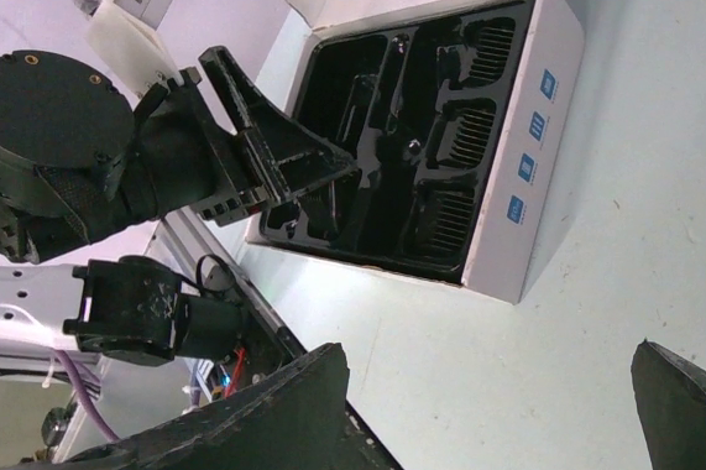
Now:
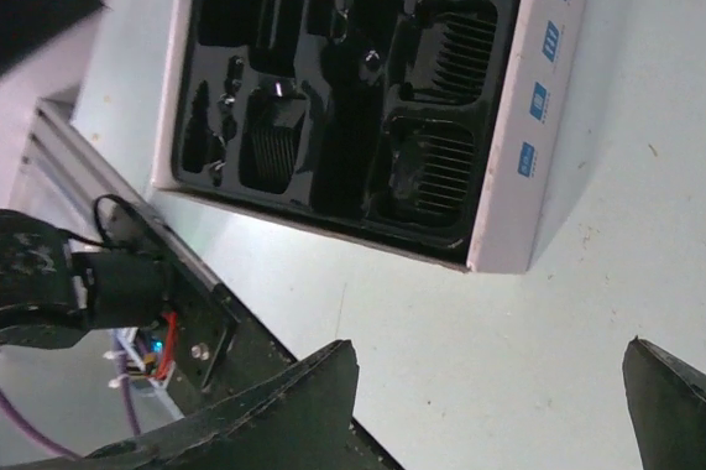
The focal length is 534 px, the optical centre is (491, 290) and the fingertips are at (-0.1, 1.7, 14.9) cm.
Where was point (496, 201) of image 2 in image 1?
[487, 234]
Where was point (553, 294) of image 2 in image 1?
[538, 320]
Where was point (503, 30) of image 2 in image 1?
[499, 117]
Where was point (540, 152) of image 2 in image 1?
[529, 207]
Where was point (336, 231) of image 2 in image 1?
[370, 265]
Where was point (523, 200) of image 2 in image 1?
[513, 241]
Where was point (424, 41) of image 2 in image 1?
[448, 129]
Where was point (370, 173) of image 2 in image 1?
[405, 227]
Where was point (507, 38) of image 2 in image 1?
[501, 122]
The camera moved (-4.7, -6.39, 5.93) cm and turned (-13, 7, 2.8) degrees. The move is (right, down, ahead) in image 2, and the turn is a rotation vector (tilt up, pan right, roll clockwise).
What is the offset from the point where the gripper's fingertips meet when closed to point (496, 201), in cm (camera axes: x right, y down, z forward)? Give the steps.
In image 1: (487, 234)
Lens distortion: small
Without the rotation = (487, 234) rotated by (13, -7, -2.8) degrees = (413, 107)
Disparity in y = 107 - 201 = -94 px
Pixels from centre = 107 - 290 = -183 px
Depth = (focal length * move down - pixels from centre * move ahead) / disparity = (534 * (-6.39) - (-183) * 5.93) / (-94) = (-3412.26 - (-1085.19)) / (-94) = -2327.07 / (-94) = 24.8 cm
Right of the camera = (x - centre x) * depth / focal length = (496 - 491) * 24.8 / 534 = 0.2 cm
Down from the camera = (y - centre y) * depth / focal length = (201 - 290) * 24.8 / 534 = -4.1 cm
Offset = (right, down, depth) - fingertips = (0.2, -4.1, 24.8) - (-0.1, 1.7, 14.9) = (0.3, -5.8, 9.9) cm
Is that point where the fingertips would close? no
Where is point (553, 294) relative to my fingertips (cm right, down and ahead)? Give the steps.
In image 1: (538, 320)
Lens distortion: small
Without the rotation = (538, 320) rotated by (13, -7, -2.8) degrees = (471, 197)
Disparity in y = 197 - 294 = -97 px
Pixels from centre = 197 - 290 = -93 px
Depth = (focal length * move down - pixels from centre * move ahead) / disparity = (534 * (-6.39) - (-93) * 5.93) / (-97) = (-3412.26 - (-551.49)) / (-97) = -2860.77 / (-97) = 29.5 cm
Right of the camera = (x - centre x) * depth / focal length = (553 - 491) * 29.5 / 534 = 3.4 cm
Down from the camera = (y - centre y) * depth / focal length = (294 - 290) * 29.5 / 534 = 0.2 cm
Offset = (right, down, depth) - fingertips = (3.4, 0.2, 29.5) - (-0.1, 1.7, 14.9) = (3.5, -1.5, 14.6) cm
Is that point where the fingertips would close? no
